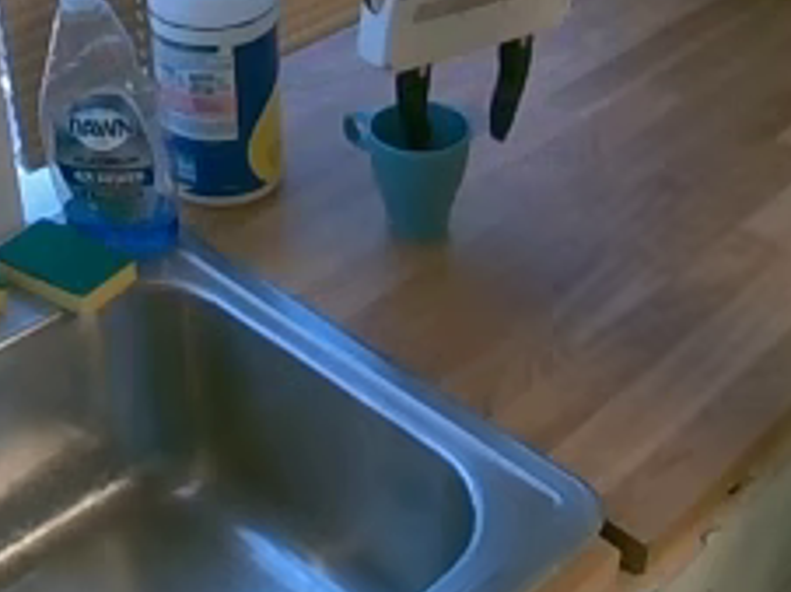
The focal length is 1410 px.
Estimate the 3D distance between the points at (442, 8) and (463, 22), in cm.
2.5
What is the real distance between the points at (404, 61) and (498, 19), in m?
0.09
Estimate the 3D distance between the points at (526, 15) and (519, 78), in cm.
6.1
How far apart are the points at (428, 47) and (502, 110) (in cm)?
12.8
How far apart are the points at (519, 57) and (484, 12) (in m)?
0.07
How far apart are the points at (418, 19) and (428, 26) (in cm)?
1.3
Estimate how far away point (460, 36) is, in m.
1.11
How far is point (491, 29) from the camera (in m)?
1.12
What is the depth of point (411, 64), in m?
1.10
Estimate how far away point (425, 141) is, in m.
1.14
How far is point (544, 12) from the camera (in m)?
1.15
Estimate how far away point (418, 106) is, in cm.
112.2
